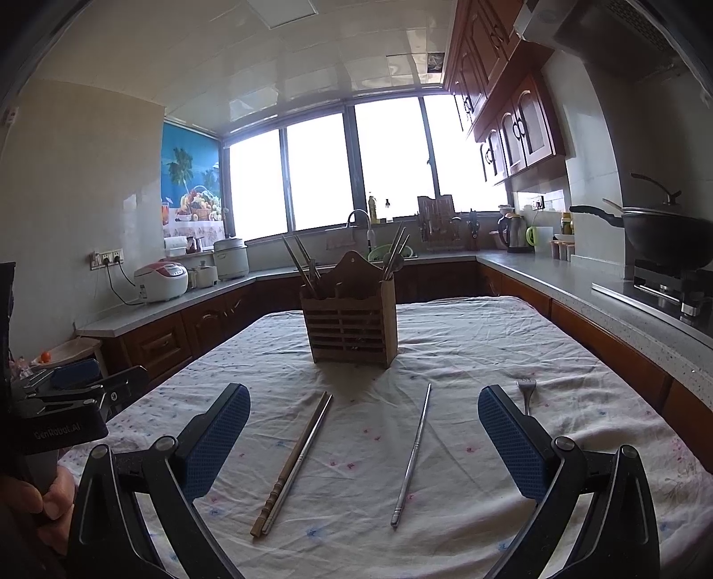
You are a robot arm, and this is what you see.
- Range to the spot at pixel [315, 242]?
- 2236 mm
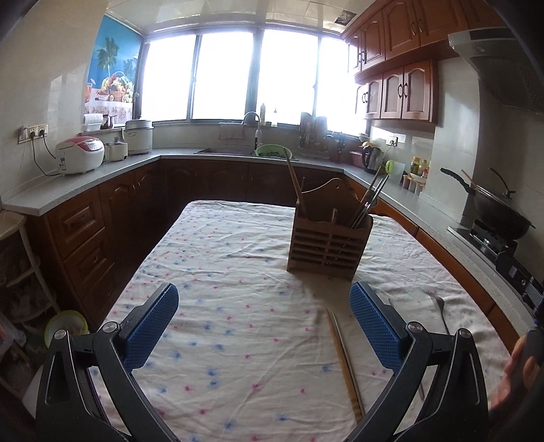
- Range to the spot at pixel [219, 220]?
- 595 mm
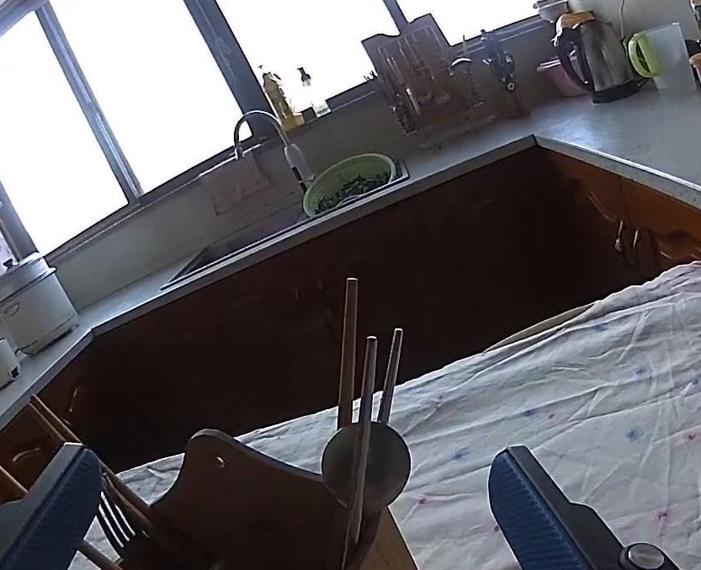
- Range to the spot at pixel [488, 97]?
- 1576 mm
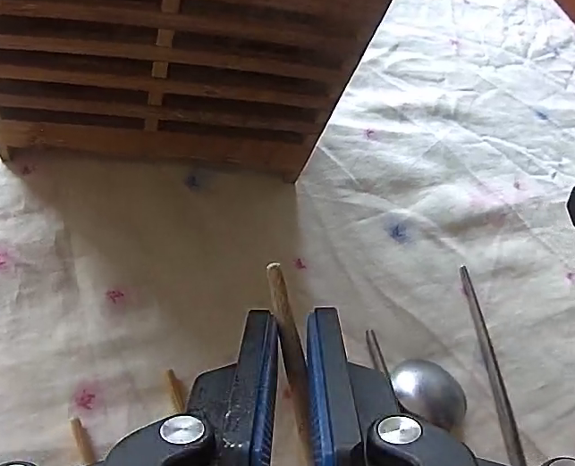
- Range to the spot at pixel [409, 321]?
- 241 mm
